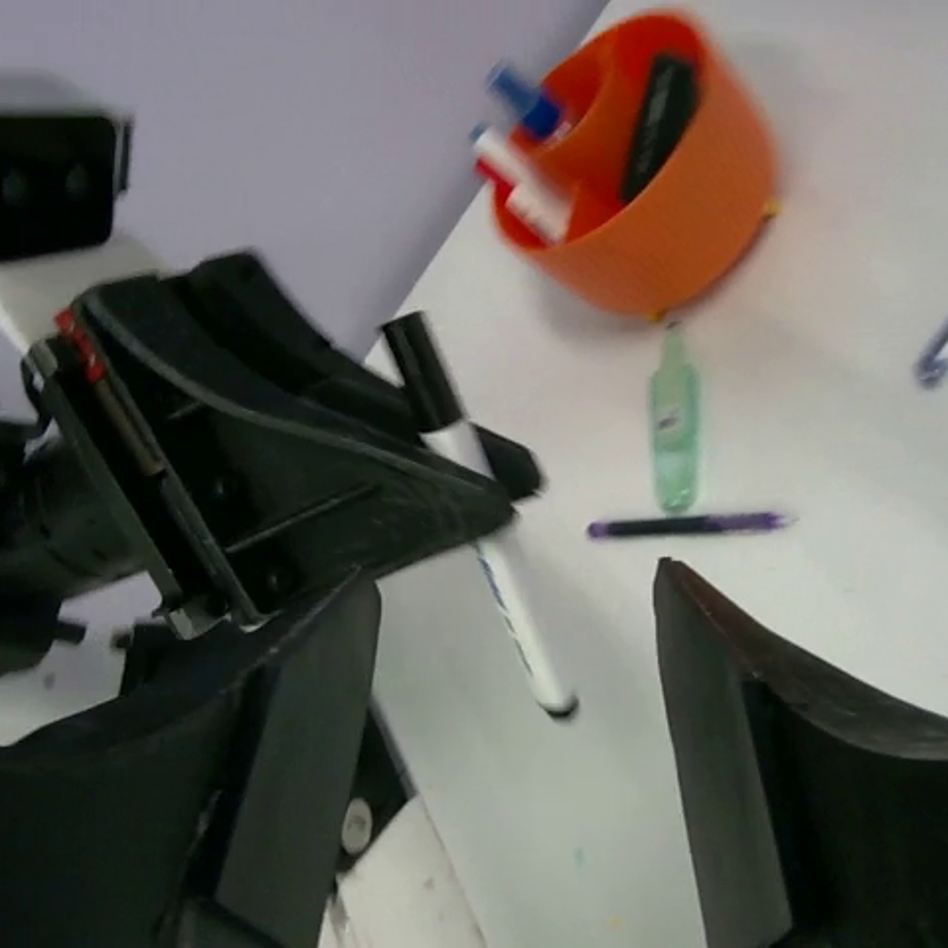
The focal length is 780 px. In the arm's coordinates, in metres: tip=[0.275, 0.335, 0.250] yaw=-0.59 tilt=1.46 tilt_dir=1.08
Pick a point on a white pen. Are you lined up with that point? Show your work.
White pen: at (449, 433)
Spot straight below the gripper: (912, 762)
Gap right in the image ≈ -0.028 m
Gap up in the image ≈ 0.050 m
Image right, in the arm's axes = (cos(yaw), sin(yaw)) = (cos(-0.59), sin(-0.59)) = (0.831, -0.556)
Image up, in the arm's axes = (-sin(yaw), cos(yaw)) = (0.556, 0.831)
Move = gap right × image right + gap up × image up = -0.028 × (0.831, -0.556) + 0.050 × (0.556, 0.831) = (0.005, 0.057) m
New position = tip + move = (0.275, 0.335) + (0.005, 0.057) = (0.280, 0.392) m
Distance to move = √(0.005² + 0.057²) = 0.057 m
Lined up (within 0.02 m)? 0.057 ≥ 0.02, so no
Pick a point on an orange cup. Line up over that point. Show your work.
Orange cup: at (638, 257)
Spot straight below the gripper: (912, 762)
Gap right in the image ≈ -0.051 m
Gap up in the image ≈ 0.243 m
Image right, in the arm's axes = (cos(yaw), sin(yaw)) = (cos(-0.59), sin(-0.59)) = (0.831, -0.556)
Image up, in the arm's axes = (-sin(yaw), cos(yaw)) = (0.556, 0.831)
Move = gap right × image right + gap up × image up = -0.051 × (0.831, -0.556) + 0.243 × (0.556, 0.831) = (0.093, 0.230) m
New position = tip + move = (0.275, 0.335) + (0.093, 0.230) = (0.368, 0.565) m
Distance to move = √(0.093² + 0.230²) = 0.248 m
Lined up to begin with (within 0.02 m)? 0.248 ≥ 0.02, so no
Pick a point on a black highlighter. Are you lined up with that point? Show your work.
Black highlighter: at (668, 103)
Spot straight below the gripper: (912, 762)
Gap right in the image ≈ 0.001 m
Gap up in the image ≈ 0.266 m
Image right, in the arm's axes = (cos(yaw), sin(yaw)) = (cos(-0.59), sin(-0.59)) = (0.831, -0.556)
Image up, in the arm's axes = (-sin(yaw), cos(yaw)) = (0.556, 0.831)
Move = gap right × image right + gap up × image up = 0.001 × (0.831, -0.556) + 0.266 × (0.556, 0.831) = (0.149, 0.220) m
New position = tip + move = (0.275, 0.335) + (0.149, 0.220) = (0.424, 0.555) m
Distance to move = √(0.149² + 0.220²) = 0.266 m
Lined up (within 0.02 m)? 0.266 ≥ 0.02, so no
